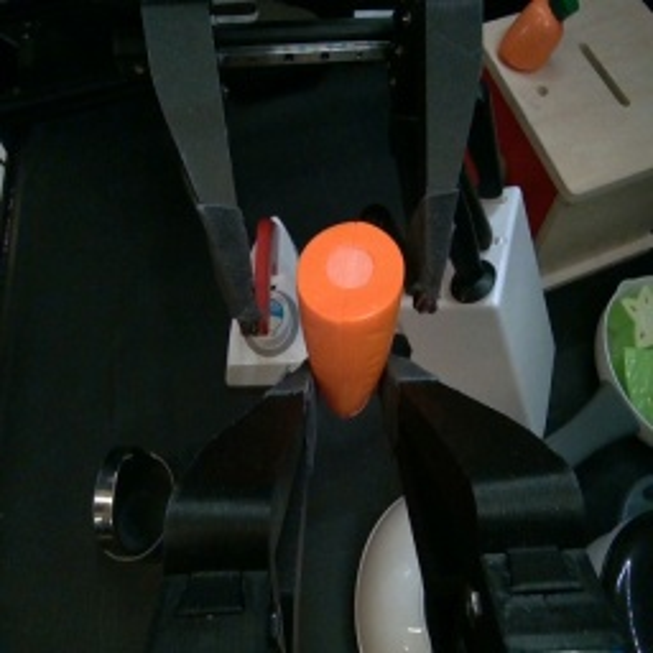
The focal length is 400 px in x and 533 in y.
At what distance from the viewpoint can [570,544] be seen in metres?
0.072

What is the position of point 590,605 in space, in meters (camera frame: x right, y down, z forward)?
(0.043, 0.035, 0.066)

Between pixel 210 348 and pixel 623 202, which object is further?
pixel 210 348

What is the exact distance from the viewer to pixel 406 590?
25.4 cm

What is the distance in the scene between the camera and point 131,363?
0.339 metres

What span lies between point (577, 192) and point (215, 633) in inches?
10.32

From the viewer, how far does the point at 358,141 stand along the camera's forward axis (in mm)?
433

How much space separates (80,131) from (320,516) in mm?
420

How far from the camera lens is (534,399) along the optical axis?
247 millimetres

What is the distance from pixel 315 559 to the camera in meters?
0.277

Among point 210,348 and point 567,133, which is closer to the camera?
point 567,133

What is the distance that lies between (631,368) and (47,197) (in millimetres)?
538

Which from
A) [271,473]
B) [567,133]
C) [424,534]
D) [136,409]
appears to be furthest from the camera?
[136,409]

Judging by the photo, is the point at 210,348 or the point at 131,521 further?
the point at 210,348

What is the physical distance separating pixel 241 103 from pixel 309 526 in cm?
36.0

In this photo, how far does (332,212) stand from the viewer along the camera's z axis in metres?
0.394

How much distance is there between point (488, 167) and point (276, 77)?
0.345m

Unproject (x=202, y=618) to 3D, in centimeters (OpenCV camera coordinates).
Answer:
(-2.1, 3.7, 6.6)

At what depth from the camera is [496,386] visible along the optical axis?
233 mm

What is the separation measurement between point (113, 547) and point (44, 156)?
1.163 ft

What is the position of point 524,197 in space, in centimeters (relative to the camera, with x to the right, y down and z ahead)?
(14.3, -6.9, 29.0)

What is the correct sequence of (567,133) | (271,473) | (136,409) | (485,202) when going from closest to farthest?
(271,473), (485,202), (567,133), (136,409)

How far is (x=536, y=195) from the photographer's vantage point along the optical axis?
0.905ft
